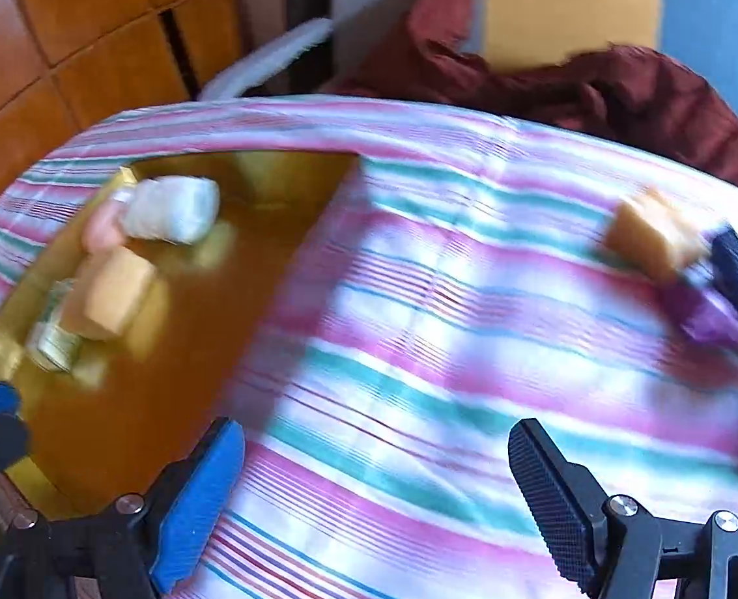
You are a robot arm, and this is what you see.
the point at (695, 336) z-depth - 6.6in
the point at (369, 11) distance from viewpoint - 29.9in
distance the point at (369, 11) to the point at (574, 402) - 36.9in
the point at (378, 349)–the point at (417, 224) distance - 4.0in
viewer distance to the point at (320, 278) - 8.3in
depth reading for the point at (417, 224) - 10.7in
